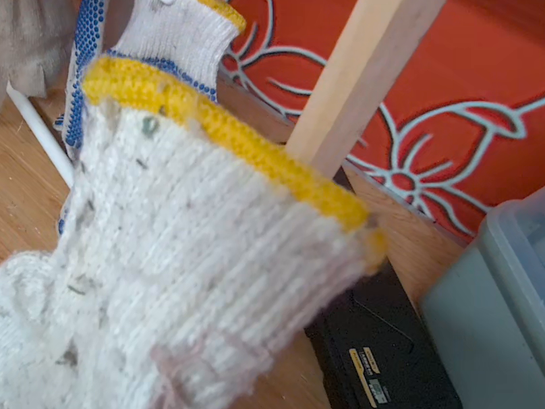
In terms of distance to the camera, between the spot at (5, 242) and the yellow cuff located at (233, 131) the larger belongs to the spot at (5, 242).
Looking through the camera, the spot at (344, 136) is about 18 cm away.
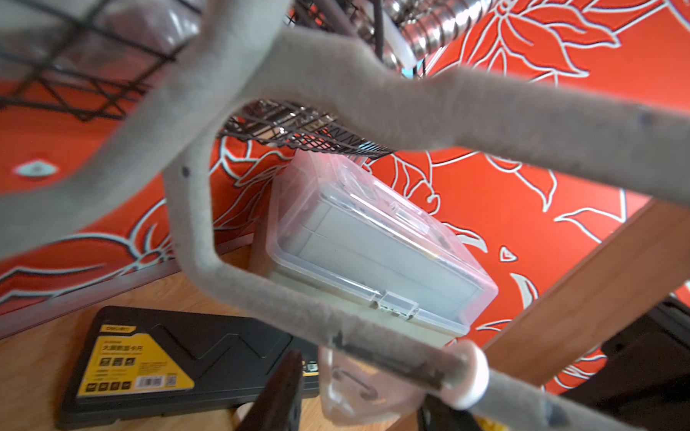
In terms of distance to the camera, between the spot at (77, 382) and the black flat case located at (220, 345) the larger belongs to the black flat case located at (220, 345).
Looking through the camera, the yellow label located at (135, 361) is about 24 cm away.
